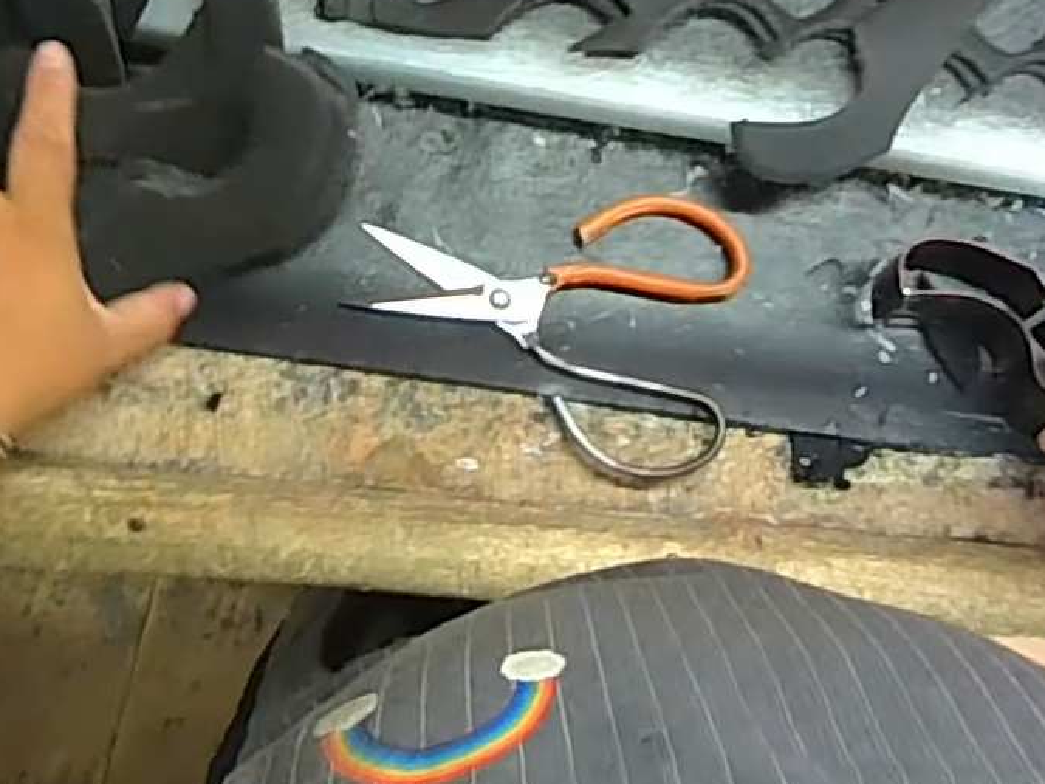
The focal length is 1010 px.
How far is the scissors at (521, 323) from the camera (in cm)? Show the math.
Opposite edges: (371, 238), (743, 238)
Actual span across the line of sight ≈ 18.2 cm
Apparent span = 743 − 371 = 372 px
Depth = focal length × actual span ÷ apparent span = 1010 × 18.2 ÷ 372 = 49.4 cm
